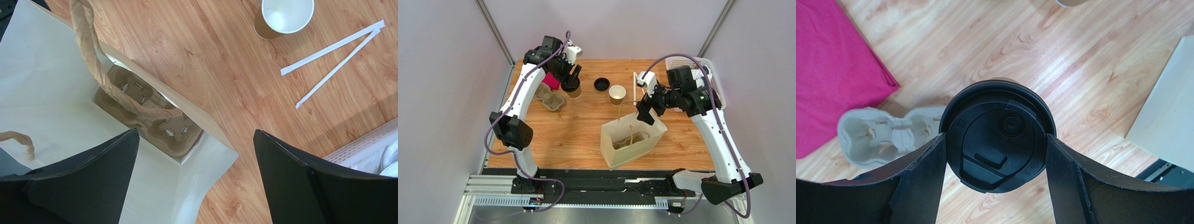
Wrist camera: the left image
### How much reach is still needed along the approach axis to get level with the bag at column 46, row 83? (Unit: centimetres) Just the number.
8.7

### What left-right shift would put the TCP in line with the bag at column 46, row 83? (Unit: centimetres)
17.2 left

